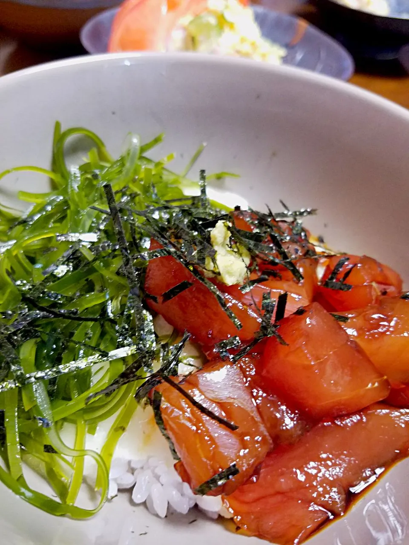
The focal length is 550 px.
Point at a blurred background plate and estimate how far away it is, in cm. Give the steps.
Pixel: (272, 27)
Edge pixels: (84, 25), (350, 56)
Size in the image = sqrt((350 - 84)^2 + (56 - 25)^2) = 268 px
Real size: about 15.4 cm
Distance = focal length * real size / size in the image = 550 * 15.4 / 268 = 31.6 cm
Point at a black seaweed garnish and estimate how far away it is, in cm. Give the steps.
Pixel: (200, 404)
Edge pixels: (161, 376), (235, 430)
Size in the image = sqrt((235 - 161)^2 + (430 - 376)^2) = 92 px
Real size: about 2.3 cm
Distance = focal length * real size / size in the image = 550 * 2.3 / 92 = 13.8 cm
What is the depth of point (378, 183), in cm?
19.8
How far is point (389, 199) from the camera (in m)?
0.20
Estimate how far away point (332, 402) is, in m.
0.14
